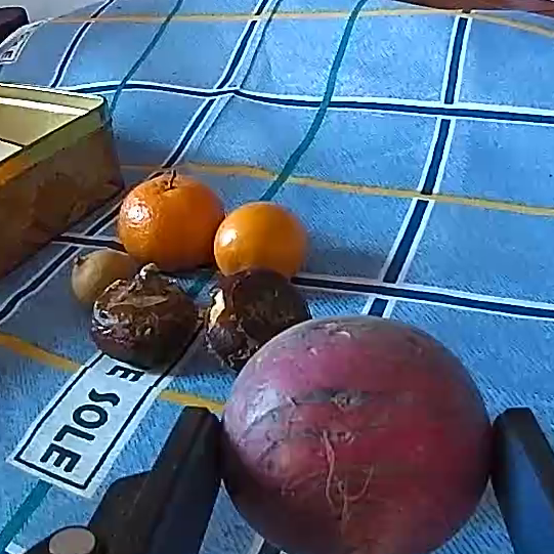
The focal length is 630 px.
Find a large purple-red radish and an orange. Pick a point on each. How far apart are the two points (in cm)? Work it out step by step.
Large purple-red radish: at (358, 457), depth: about 9.7 cm
Orange: at (262, 235), depth: about 24.3 cm
Difference in the image plane: about 5.4 cm
Depth difference = 24.3 - 9.7 = 14.6 cm
Distance = sqrt(difference in the image plane^2 + depth difference^2) = sqrt(5.4^2 + 14.6^2) = 15.6 cm
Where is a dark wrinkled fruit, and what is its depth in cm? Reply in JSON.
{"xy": [142, 318], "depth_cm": 21.2}
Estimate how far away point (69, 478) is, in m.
0.177
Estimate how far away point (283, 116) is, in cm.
38.3
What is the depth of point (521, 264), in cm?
26.5
